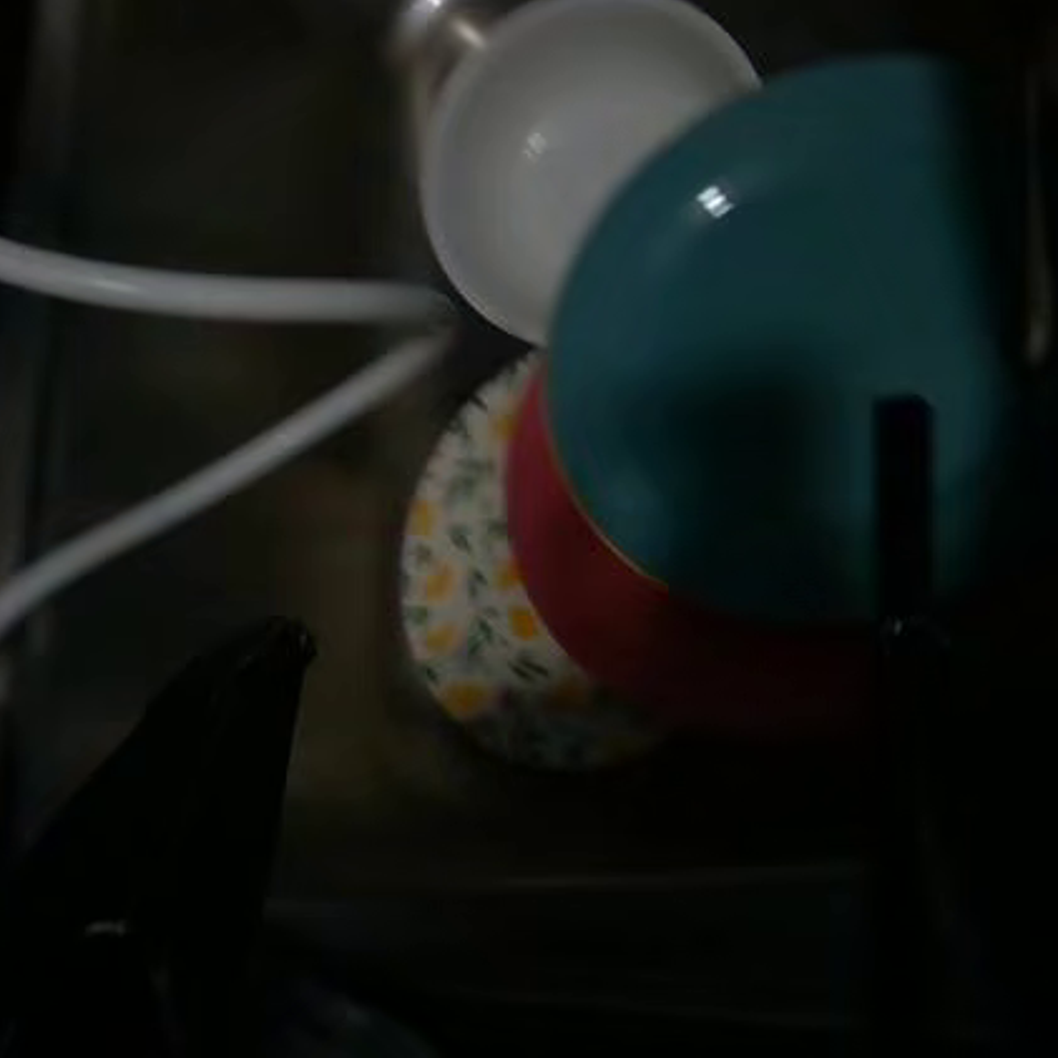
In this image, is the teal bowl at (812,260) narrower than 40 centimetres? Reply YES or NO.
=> YES
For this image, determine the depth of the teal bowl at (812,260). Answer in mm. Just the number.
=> 351
